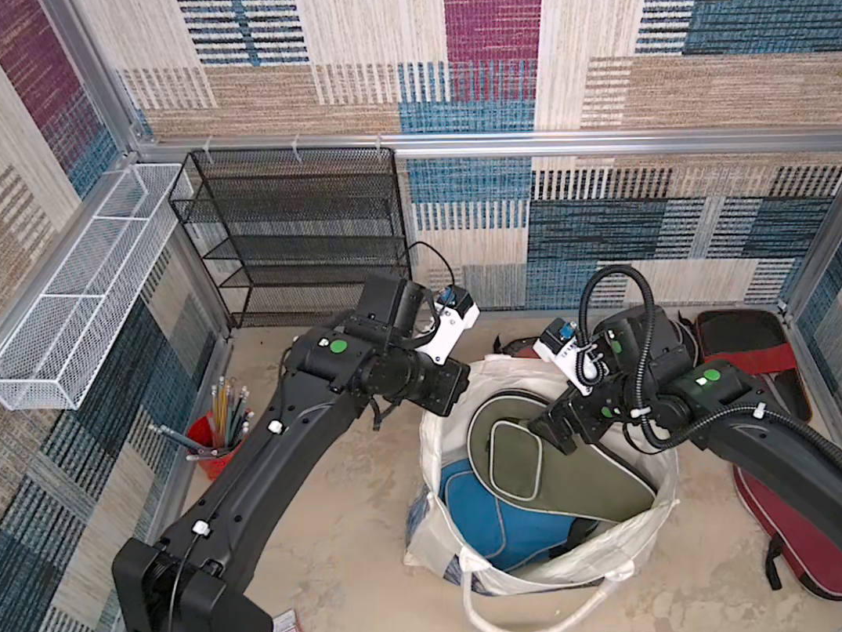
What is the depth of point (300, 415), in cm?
50.2
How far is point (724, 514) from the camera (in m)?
0.95
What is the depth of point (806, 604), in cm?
86.0
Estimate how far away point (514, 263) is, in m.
1.18
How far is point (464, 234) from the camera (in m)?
1.12
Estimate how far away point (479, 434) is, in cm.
87.4
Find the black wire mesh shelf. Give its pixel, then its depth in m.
(258, 209), 1.075 m
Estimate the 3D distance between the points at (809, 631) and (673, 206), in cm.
72.5
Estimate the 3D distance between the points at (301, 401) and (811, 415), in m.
0.90
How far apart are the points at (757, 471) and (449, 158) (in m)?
0.71
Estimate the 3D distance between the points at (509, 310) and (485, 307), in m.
0.05
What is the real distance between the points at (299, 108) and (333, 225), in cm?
23.0
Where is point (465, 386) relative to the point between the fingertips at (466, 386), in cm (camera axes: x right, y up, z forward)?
-0.1, -0.1, -1.2
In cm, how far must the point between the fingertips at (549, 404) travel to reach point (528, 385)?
5.3
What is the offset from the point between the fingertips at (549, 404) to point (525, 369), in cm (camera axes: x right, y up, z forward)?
-3.3, 4.8, 0.2
